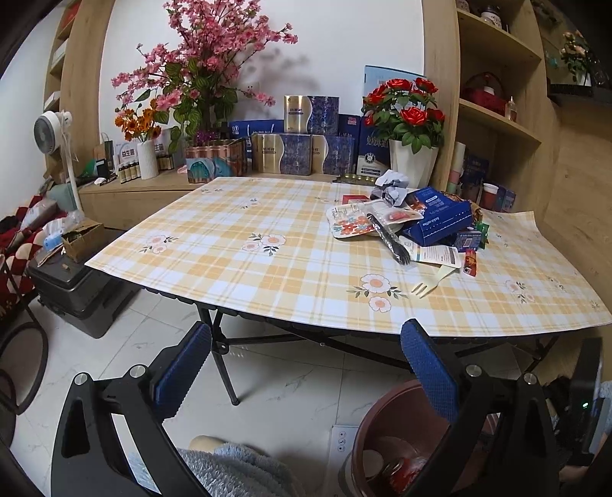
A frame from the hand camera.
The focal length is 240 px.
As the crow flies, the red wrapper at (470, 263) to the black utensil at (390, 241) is 6 inches.
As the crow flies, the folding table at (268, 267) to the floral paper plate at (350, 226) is 7 inches.
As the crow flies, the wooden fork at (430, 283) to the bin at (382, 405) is 8 inches.
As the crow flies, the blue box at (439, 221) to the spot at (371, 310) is 8 inches.
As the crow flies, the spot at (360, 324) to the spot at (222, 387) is 23 inches.
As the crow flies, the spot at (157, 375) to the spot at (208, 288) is 8 inches.
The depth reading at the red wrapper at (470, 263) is 12 inches.
